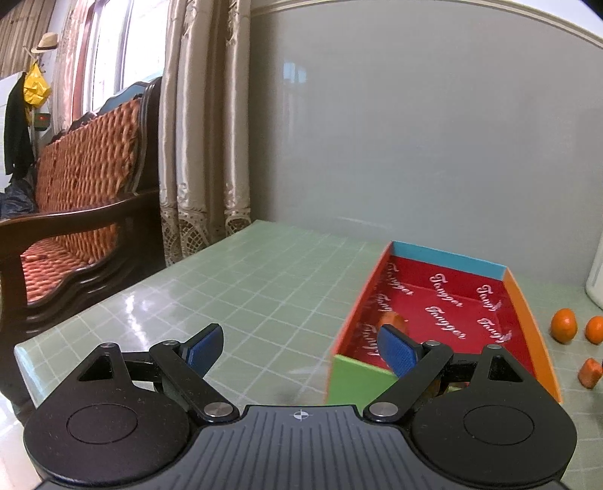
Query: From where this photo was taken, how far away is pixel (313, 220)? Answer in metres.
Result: 0.611 m
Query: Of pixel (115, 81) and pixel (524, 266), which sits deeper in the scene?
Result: pixel (115, 81)
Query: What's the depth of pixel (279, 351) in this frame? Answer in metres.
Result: 0.240 m
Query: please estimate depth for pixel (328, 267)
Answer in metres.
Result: 0.403 m
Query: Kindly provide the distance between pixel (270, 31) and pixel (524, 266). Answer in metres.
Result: 0.742 m
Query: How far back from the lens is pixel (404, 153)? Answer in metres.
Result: 0.476 m
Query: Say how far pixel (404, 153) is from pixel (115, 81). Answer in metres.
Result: 1.319 m
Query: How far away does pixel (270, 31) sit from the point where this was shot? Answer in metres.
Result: 0.491 m
